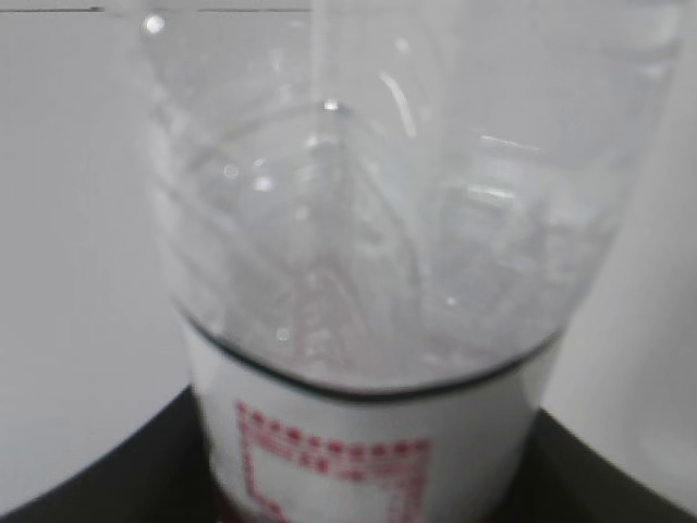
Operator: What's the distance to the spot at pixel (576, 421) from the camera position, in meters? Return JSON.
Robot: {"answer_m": 0.295}
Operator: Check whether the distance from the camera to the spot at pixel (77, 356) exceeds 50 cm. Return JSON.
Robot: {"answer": false}
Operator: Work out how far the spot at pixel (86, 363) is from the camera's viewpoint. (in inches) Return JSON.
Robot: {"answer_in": 13.2}
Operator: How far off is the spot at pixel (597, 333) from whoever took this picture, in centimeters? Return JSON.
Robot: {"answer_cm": 27.3}
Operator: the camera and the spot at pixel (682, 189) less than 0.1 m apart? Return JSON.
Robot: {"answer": false}
